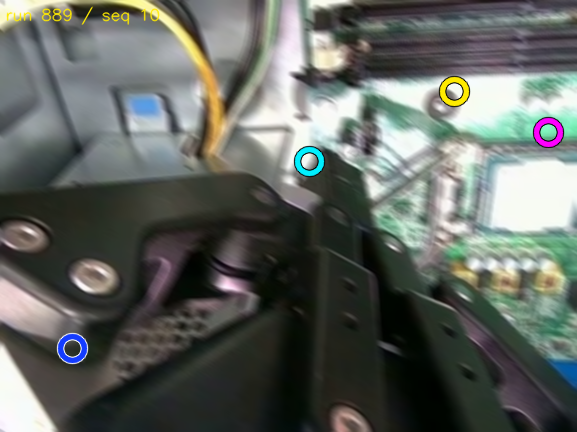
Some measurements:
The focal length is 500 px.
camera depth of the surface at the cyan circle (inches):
8.3
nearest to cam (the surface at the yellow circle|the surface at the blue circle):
surface at the blue circle
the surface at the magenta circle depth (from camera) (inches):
7.2
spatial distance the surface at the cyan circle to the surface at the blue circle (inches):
6.0
